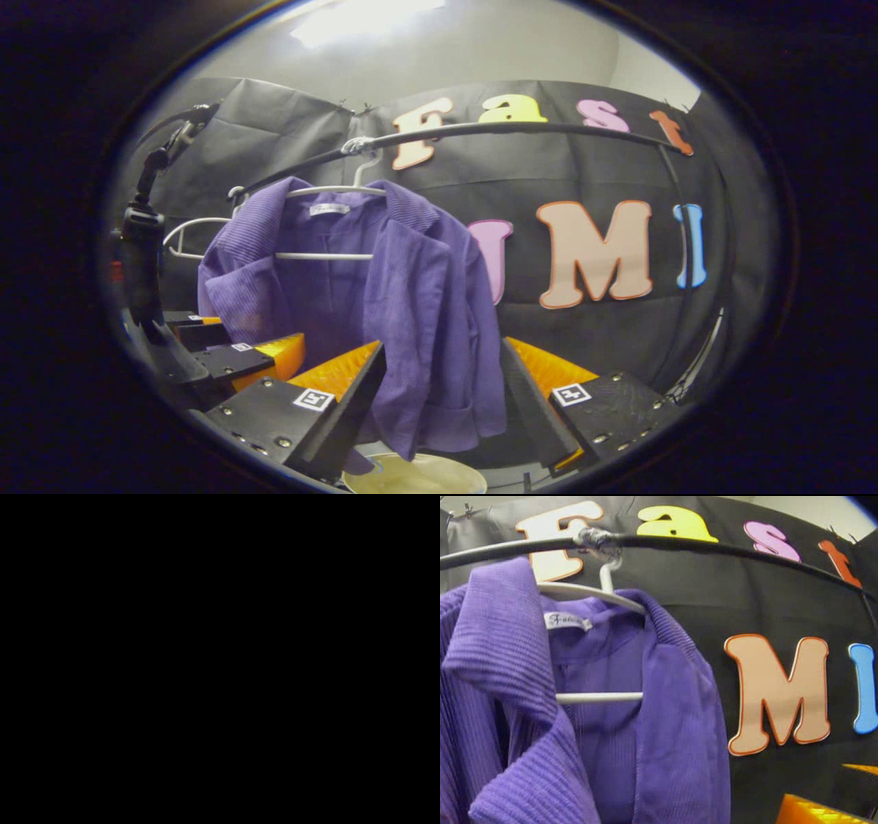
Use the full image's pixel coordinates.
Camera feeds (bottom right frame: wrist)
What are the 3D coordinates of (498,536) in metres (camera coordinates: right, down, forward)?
(-0.434, -0.476, 0.683)

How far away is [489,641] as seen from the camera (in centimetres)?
10.1

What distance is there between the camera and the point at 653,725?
0.722ft

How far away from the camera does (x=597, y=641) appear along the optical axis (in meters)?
0.232

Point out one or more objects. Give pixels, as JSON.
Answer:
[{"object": "purple corduroy jacket", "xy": [517, 764]}]

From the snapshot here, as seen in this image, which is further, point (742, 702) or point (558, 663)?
point (742, 702)

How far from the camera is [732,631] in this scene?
62.6 centimetres

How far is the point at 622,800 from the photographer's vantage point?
206mm

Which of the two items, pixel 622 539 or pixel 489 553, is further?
pixel 622 539

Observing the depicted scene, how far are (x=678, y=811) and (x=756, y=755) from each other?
17.47 inches

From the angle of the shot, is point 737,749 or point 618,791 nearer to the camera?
point 618,791

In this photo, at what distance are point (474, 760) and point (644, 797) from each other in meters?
0.148

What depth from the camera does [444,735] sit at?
91 mm

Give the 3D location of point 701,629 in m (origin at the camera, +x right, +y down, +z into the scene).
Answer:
(0.101, -0.078, 0.623)

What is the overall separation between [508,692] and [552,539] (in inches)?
7.93

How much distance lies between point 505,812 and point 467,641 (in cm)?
8.2

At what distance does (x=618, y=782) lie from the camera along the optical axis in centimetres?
21.0

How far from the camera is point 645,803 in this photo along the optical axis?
0.644ft
